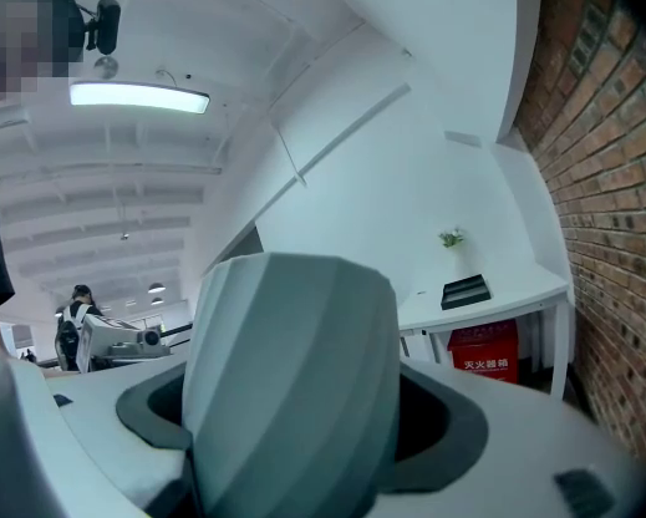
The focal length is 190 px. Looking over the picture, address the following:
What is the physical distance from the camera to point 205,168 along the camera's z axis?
249.6 centimetres

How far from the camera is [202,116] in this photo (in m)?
1.747

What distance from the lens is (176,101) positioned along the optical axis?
3.222 feet

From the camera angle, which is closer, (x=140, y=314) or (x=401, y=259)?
(x=401, y=259)

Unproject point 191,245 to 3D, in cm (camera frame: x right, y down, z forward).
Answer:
(-369.7, -36.6, 452.2)

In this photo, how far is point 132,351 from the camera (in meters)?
0.139

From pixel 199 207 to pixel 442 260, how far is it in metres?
4.517

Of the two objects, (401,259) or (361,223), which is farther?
(361,223)

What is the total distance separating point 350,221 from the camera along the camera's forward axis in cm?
157.8

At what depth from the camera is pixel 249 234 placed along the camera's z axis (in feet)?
10.165

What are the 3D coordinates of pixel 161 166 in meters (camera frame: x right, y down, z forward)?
(-2.323, -1.380, 1.980)

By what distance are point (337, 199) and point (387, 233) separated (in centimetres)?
52.7

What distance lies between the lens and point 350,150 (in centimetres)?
145.0

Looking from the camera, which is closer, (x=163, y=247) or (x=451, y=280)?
(x=451, y=280)

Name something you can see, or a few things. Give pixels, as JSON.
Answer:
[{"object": "cup", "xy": [288, 396]}]

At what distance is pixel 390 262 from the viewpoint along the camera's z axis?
1.424m

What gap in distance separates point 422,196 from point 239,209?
2.358 meters

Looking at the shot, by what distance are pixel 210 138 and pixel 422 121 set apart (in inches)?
108.23
